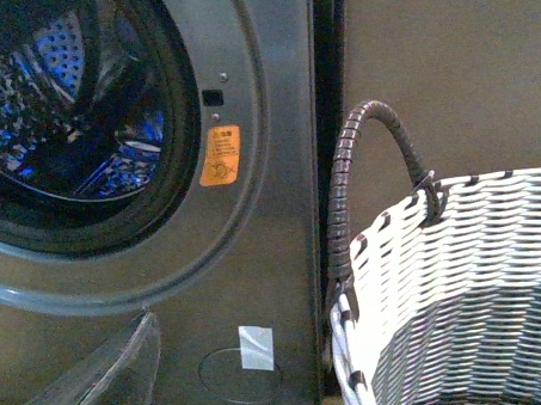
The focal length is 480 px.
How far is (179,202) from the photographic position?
1.657 ft

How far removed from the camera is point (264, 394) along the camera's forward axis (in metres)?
0.639

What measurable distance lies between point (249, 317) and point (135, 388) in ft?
1.589

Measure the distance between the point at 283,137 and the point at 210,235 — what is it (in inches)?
5.53

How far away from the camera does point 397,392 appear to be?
1.439 feet

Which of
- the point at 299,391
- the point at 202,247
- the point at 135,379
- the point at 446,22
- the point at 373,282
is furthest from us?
the point at 299,391

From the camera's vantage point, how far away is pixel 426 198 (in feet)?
1.132

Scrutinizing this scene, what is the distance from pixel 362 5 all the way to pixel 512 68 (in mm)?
139

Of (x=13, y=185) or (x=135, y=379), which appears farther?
(x=13, y=185)

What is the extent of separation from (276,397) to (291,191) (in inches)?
12.75

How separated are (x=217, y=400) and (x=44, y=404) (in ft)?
2.109

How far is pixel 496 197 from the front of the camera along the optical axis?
1.243 feet

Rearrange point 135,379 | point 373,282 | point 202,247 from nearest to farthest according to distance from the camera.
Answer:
1. point 135,379
2. point 373,282
3. point 202,247

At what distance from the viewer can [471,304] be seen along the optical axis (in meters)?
0.432

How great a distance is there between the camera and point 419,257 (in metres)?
0.371

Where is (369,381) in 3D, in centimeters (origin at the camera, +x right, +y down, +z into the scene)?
(4.4, 7.9, 20.4)

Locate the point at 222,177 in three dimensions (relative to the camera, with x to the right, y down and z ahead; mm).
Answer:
(-46, -24, 474)

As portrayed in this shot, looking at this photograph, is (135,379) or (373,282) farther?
(373,282)

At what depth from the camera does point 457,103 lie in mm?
415

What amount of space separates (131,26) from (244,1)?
11.6 cm

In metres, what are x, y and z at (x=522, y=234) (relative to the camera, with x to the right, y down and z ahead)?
(0.223, 0.029, 0.403)

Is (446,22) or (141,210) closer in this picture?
(446,22)

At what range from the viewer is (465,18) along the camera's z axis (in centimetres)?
38.0
